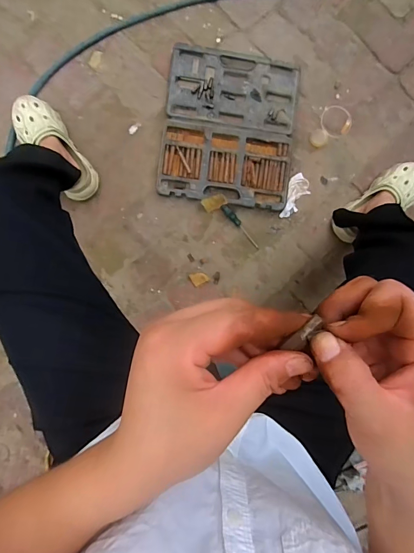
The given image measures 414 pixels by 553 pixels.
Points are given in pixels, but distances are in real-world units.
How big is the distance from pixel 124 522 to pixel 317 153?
0.942 metres

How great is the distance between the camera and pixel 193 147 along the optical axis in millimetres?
910

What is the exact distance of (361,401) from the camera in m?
0.176

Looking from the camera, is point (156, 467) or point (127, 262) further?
point (127, 262)

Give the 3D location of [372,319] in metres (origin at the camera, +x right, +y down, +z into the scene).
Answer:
(0.087, 0.023, 0.188)

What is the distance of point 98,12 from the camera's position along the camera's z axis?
3.035 ft

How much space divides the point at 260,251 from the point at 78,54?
68.8cm

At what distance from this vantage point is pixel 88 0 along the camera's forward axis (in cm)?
92.1

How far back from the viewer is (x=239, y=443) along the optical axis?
1.245ft

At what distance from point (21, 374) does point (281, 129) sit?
2.672ft

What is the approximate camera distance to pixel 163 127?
3.029 feet

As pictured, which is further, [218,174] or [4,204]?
[218,174]

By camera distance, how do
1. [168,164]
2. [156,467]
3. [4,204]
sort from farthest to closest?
[168,164]
[4,204]
[156,467]

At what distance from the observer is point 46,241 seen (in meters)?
0.513

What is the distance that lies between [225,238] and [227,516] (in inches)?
28.53

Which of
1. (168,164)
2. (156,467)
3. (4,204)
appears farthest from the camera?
(168,164)

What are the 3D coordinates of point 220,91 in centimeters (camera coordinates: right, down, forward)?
(3.4, -47.7, 92.0)

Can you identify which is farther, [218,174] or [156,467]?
[218,174]

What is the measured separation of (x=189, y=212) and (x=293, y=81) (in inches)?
17.29

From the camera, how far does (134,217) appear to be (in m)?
0.922

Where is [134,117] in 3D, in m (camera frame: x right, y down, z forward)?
(-0.187, -0.411, 0.925)

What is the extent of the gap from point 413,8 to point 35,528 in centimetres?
134.1

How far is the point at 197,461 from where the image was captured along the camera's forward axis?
0.587 ft
